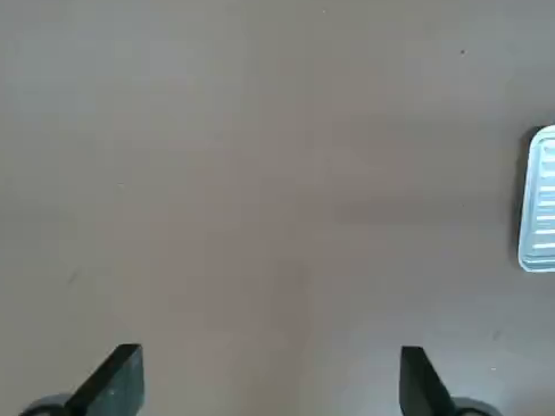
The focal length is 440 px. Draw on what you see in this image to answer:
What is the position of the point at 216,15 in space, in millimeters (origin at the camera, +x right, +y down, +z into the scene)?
(-70, -224, 515)

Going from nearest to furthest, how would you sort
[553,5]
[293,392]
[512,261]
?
1. [553,5]
2. [512,261]
3. [293,392]

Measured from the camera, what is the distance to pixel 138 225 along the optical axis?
1.907 feet

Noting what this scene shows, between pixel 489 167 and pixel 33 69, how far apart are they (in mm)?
575

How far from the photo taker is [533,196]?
1.835 feet

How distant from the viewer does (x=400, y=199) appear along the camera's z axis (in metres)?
0.57

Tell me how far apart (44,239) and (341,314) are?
0.41 meters

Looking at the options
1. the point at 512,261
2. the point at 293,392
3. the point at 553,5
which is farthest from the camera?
the point at 293,392

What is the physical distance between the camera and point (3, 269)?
598 mm

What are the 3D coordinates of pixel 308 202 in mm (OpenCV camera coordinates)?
(41, -7, 572)

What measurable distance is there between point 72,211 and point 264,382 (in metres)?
0.35

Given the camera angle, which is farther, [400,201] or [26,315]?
[26,315]

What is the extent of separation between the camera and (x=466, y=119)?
544 millimetres

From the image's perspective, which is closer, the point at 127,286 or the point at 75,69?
the point at 75,69

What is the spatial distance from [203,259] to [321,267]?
158 millimetres

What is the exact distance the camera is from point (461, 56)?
0.52 m

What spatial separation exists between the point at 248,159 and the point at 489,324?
1.358 feet

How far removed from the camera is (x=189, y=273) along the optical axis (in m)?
0.60

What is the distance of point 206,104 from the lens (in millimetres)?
541

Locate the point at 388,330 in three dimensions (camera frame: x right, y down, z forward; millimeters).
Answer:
(158, 174, 619)

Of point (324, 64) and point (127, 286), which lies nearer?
point (324, 64)

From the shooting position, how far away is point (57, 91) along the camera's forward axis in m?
0.54

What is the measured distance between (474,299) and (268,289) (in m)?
0.29
